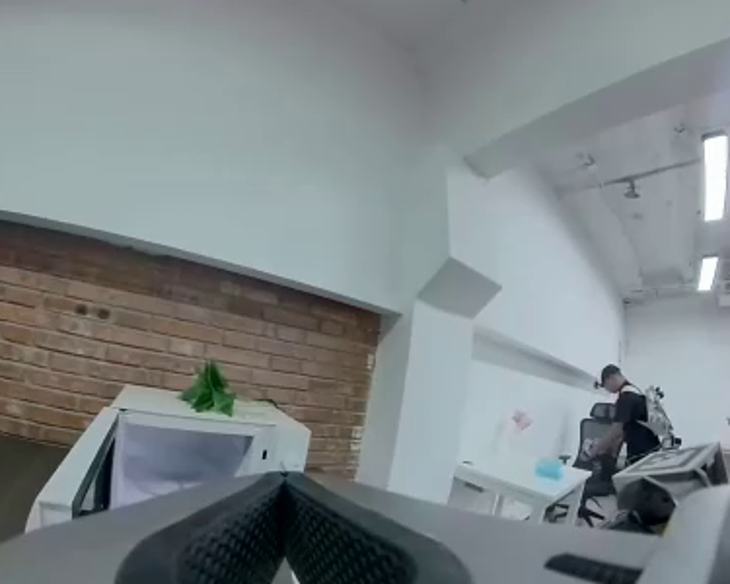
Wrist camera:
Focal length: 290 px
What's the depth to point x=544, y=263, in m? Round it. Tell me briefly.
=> I'd estimate 1.97 meters.
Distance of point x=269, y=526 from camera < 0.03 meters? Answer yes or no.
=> no
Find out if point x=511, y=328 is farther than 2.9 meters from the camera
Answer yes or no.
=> no
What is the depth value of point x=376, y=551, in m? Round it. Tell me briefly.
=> The depth is 0.06 meters.
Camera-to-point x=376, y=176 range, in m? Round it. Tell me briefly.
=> The depth is 1.16 meters.
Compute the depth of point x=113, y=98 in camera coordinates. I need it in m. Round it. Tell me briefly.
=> 0.60 meters from the camera.
